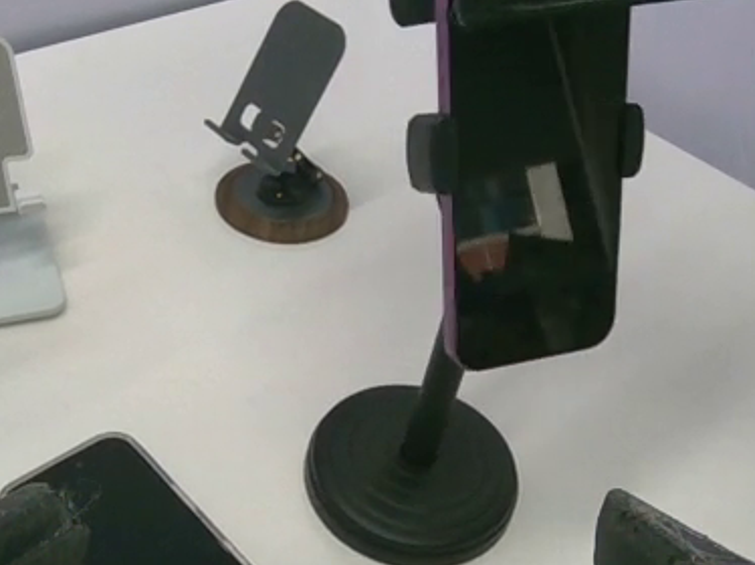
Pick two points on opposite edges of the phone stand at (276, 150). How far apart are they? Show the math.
Real size ≈ 14.1 cm
Opposite edges: (274, 21), (279, 243)
Size in the image = sqrt((279 - 274)^2 + (243 - 21)^2) = 222 px
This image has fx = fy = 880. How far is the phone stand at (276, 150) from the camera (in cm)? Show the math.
Depth = focal length * real size / size in the image = 880 * 14.1 / 222 = 55.9 cm
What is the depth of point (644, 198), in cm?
69.1
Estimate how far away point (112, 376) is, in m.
0.49
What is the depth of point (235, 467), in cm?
46.1
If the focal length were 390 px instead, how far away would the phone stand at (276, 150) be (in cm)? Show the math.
Depth = focal length * real size / size in the image = 390 * 14.1 / 222 = 24.8 cm
